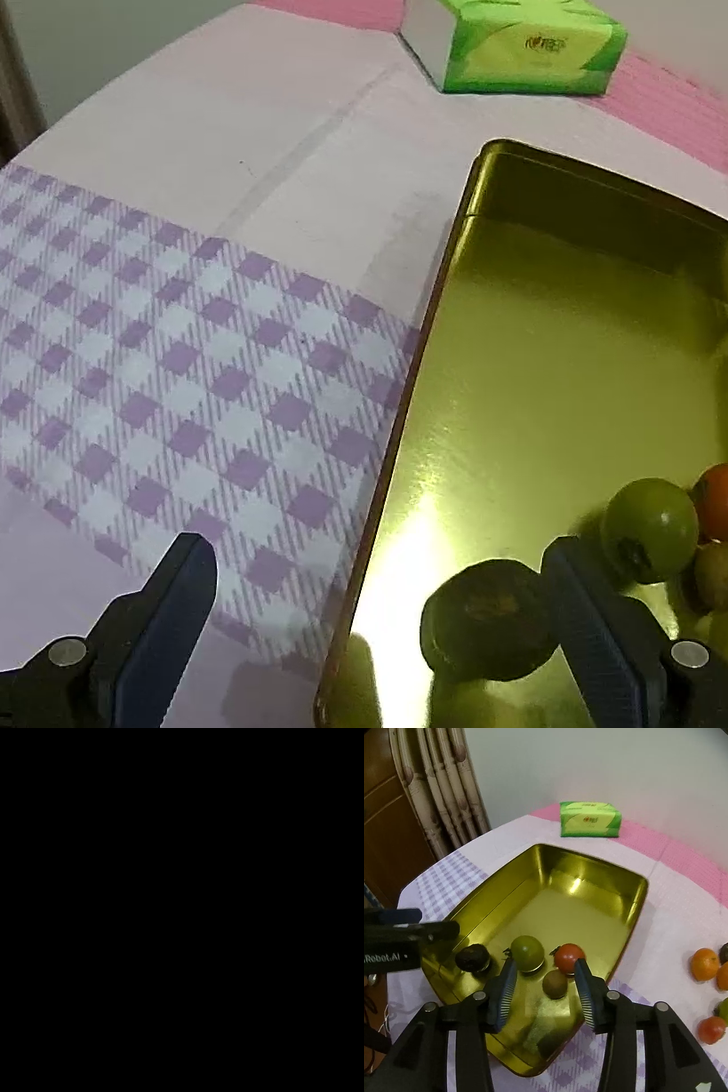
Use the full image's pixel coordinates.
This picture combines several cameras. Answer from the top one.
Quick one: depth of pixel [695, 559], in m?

0.168 m or so.

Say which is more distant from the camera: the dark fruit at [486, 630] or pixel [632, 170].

Pixel [632, 170] is the more distant one.

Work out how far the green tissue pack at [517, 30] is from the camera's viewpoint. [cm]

It's roughly 28.6 cm from the lens.

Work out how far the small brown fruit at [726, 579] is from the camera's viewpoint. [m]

Depth: 0.154 m.

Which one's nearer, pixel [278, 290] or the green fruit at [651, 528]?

The green fruit at [651, 528] is nearer.

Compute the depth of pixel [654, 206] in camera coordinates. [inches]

Depth: 8.6 in.

